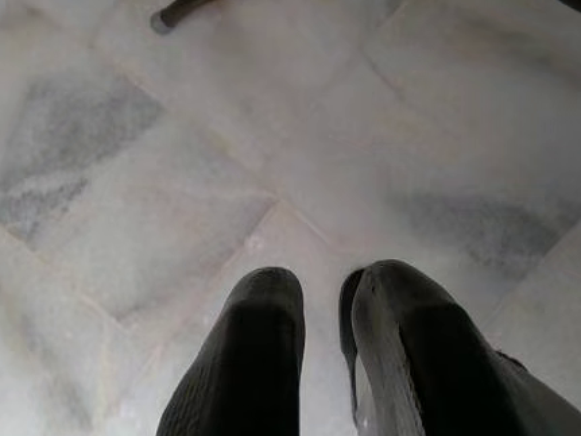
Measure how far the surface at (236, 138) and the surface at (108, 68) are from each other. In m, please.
0.189

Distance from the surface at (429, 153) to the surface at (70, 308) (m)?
0.479

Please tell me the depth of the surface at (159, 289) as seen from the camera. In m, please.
0.671

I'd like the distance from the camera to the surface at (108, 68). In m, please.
0.701

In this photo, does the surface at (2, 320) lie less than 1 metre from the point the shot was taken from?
yes

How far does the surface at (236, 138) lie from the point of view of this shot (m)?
0.676

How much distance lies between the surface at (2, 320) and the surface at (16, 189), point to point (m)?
0.168

